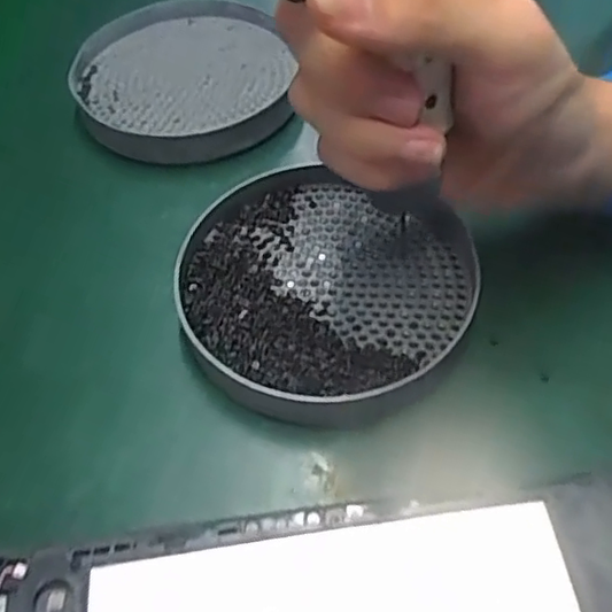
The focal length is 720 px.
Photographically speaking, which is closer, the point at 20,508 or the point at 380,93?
the point at 380,93

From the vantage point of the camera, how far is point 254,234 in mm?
305

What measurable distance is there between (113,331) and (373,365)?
105 mm

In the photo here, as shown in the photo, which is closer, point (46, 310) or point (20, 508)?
point (20, 508)

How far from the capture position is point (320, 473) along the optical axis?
25.0 cm

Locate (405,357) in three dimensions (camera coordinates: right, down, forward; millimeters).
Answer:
(37, 19, 265)

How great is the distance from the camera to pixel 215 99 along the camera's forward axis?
14.18 inches

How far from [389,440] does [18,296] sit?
0.16 meters

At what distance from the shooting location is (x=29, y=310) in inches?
11.59

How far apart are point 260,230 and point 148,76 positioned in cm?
12.7

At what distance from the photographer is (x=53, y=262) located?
1.015ft

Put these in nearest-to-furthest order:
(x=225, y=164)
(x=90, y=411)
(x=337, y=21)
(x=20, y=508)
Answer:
(x=337, y=21), (x=20, y=508), (x=90, y=411), (x=225, y=164)

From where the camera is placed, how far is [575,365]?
0.27m

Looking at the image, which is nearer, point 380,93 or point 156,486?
point 380,93

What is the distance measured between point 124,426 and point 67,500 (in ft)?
0.10

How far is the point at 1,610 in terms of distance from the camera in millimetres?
205

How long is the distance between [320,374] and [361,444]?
28 millimetres

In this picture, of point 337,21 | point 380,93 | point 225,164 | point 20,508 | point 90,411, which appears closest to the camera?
point 337,21

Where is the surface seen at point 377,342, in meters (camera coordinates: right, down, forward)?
(0.027, 0.014, 0.271)

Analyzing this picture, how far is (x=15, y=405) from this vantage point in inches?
10.67

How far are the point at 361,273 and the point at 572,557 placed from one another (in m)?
0.13

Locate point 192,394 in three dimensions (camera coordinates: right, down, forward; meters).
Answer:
(-0.042, 0.033, 0.271)

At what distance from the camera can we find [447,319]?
0.28 m
